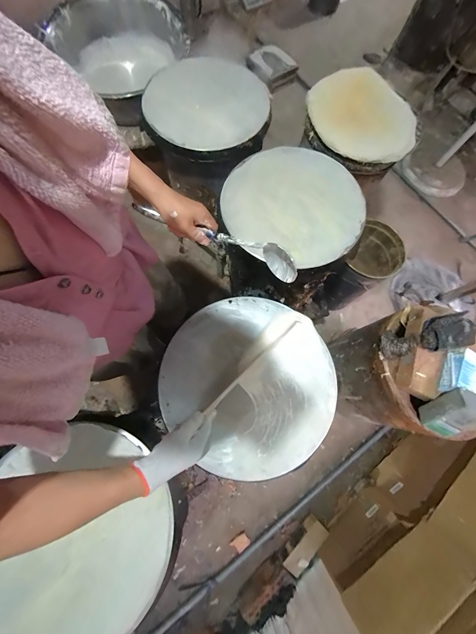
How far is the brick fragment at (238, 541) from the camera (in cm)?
110.2
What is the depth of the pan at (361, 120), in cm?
85.5
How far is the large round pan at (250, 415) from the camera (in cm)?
55.2
